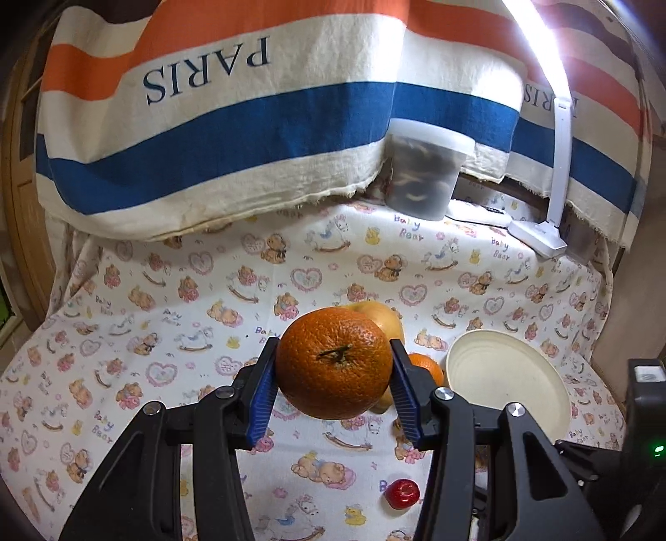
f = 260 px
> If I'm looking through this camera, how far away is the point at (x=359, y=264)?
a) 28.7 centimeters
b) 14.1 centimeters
a
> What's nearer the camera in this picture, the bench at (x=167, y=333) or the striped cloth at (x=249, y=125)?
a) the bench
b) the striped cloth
b
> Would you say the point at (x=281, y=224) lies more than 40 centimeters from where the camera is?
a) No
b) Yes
a
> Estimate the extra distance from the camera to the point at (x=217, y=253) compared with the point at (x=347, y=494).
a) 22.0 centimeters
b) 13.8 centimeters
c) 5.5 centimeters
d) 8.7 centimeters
b
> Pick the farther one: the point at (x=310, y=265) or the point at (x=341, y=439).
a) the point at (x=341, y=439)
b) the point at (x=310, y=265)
b
